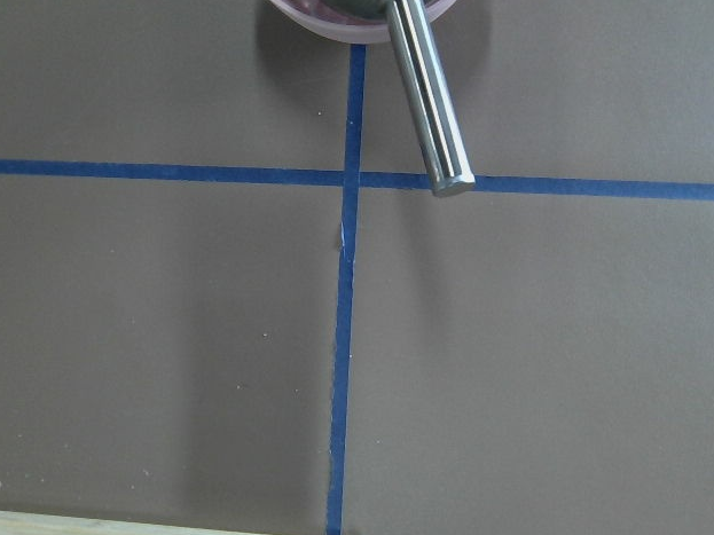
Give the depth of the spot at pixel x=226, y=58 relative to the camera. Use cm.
~34.7 cm.
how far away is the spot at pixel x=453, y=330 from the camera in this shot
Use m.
~0.338 m.
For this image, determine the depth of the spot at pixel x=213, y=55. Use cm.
~34.8 cm.
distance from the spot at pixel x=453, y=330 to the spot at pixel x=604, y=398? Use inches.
~4.0 in.
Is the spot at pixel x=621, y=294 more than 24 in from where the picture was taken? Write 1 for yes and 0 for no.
0
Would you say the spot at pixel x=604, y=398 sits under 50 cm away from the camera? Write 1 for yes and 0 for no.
1
